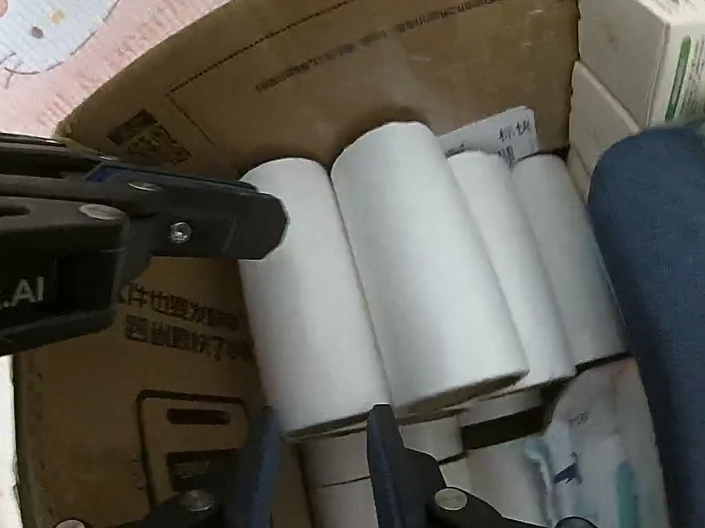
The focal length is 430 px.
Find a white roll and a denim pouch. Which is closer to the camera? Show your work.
White roll: pixel (309, 320), depth ≈ 14.2 cm
Denim pouch: pixel (682, 298), depth ≈ 8.8 cm
Depths: 8.8 < 14.2
Closer to the camera: denim pouch
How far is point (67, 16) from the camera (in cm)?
30.0
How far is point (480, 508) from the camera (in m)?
0.072
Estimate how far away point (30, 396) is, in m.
0.095
